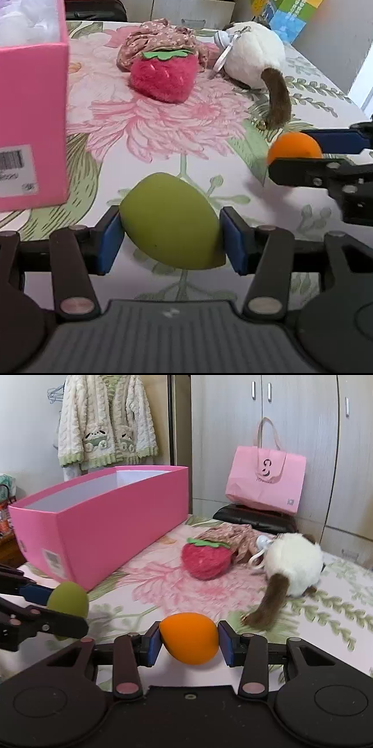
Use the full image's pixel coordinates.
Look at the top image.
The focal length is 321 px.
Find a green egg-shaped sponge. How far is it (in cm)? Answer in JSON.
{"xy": [171, 226], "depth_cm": 13.4}
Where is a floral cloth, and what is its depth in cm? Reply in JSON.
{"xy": [157, 37], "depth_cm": 31.0}
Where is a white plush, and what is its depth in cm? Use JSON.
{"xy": [256, 58], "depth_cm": 30.6}
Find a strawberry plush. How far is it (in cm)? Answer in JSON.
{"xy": [164, 79], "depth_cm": 28.2}
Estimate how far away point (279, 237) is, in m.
0.100
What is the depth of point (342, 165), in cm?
16.0
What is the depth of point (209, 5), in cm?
114.2
